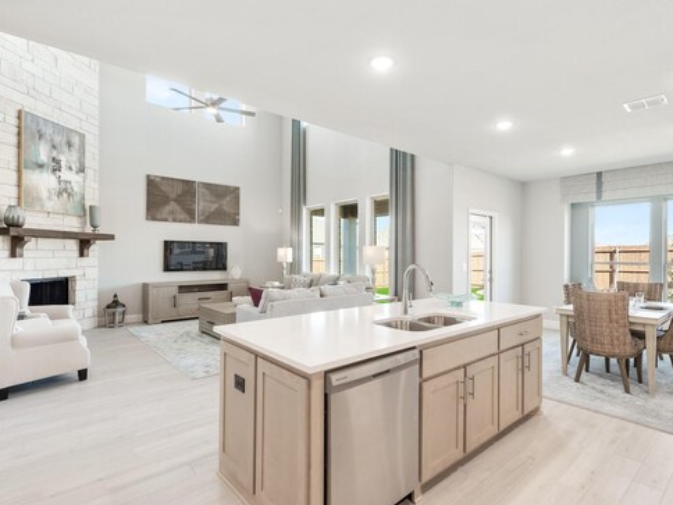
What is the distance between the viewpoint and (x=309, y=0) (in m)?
2.07

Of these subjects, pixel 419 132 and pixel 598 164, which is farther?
pixel 598 164

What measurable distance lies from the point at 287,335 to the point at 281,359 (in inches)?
14.1

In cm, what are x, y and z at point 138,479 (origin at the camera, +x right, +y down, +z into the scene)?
(-112, 131, 229)

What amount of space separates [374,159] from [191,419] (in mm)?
5416

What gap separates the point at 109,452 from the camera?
103 inches

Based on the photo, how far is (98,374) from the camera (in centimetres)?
423

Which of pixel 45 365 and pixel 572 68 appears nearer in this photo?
pixel 572 68

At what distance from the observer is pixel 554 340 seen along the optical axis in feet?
17.3

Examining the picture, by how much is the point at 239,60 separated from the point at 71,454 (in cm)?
284

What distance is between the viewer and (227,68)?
9.59ft

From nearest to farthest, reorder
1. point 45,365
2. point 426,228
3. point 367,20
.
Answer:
point 367,20, point 45,365, point 426,228

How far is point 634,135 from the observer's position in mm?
3866

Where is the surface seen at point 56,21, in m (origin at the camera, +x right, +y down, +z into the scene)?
(-1.59, -1.33, 2.41)

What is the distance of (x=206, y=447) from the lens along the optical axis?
8.56ft

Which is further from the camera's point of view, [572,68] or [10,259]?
[10,259]

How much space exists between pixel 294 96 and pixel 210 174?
5535mm

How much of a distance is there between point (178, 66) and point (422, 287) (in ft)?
14.4

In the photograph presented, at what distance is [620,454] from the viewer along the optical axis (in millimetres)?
2241

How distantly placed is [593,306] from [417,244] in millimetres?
3072

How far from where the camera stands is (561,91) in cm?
293

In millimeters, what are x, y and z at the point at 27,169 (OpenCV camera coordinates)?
(-4079, -1104, 5594)

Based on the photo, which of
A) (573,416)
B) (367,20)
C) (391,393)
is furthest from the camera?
(573,416)
